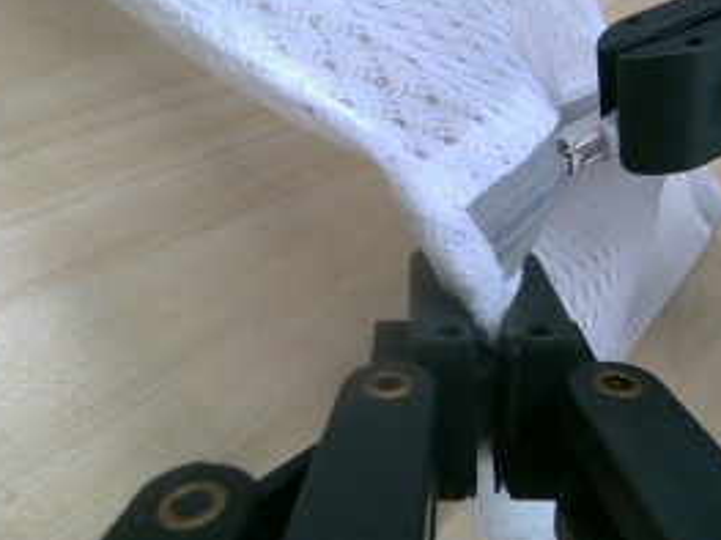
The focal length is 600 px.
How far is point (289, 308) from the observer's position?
5.74 inches

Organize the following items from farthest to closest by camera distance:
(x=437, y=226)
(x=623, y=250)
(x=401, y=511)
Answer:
(x=623, y=250), (x=437, y=226), (x=401, y=511)

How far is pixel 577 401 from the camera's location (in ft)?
0.221

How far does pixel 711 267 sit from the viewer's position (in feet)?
0.951

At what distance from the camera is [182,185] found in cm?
14.2

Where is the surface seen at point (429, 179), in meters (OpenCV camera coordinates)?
(0.011, -0.015, 0.096)

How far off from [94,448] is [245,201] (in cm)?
6.5

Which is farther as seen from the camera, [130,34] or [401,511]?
[130,34]

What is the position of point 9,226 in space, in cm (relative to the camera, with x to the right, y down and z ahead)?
(-6.7, -0.9, 11.9)

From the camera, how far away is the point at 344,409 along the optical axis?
0.068 metres

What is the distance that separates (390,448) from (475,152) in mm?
63

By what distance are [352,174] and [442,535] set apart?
0.326 feet

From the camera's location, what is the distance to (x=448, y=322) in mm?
83

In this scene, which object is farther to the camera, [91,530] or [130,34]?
[130,34]

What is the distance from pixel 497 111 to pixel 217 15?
5.6 centimetres

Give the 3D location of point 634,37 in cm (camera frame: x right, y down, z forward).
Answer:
(4.9, -4.2, 10.1)

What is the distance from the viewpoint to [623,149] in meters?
0.109

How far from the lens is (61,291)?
4.72 inches

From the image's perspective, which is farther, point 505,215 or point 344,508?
point 505,215

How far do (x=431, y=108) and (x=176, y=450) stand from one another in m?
0.083

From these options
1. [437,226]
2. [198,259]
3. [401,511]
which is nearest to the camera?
[401,511]

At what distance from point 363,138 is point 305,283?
0.061 metres

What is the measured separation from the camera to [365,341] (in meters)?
0.154
